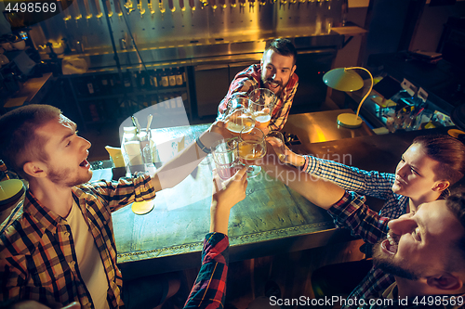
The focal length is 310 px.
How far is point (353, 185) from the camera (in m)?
1.317
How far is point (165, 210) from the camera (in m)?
1.237
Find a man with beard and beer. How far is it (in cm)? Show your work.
Location: (271, 80)
Edge pixels: (265, 133), (290, 42)
Apparent span = √((290 - 265)² + (133 - 42)²) = 94 px
Actual span ≈ 51.9 cm
Distance = focal length × actual span / apparent span = 310 × 51.9 / 94 = 171.2 cm
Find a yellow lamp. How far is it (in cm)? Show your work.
Location: (348, 85)
Edge pixels: (343, 68), (354, 127)
Apparent span = √((354 - 343)² + (127 - 68)²) = 60 px
Actual span ≈ 31.0 cm
Distance = focal length × actual span / apparent span = 310 × 31.0 / 60 = 160.2 cm
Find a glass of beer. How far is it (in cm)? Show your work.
Location: (252, 148)
Edge pixels: (252, 128), (252, 176)
Apparent span = 176 - 128 = 48 px
Actual span ≈ 17.9 cm
Distance = focal length × actual span / apparent span = 310 × 17.9 / 48 = 115.6 cm
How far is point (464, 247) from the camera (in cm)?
80.7
